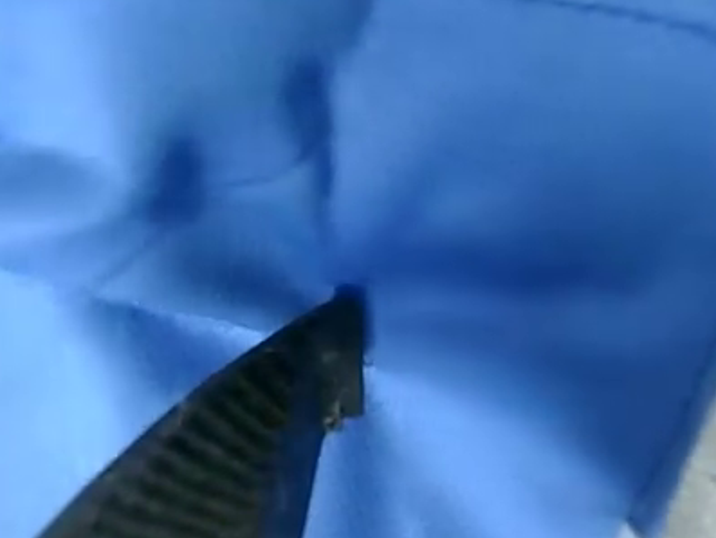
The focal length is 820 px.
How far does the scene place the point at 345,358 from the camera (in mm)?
122

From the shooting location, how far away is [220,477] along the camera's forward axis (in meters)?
0.098

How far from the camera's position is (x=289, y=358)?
117mm

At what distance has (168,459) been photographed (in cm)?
9.9
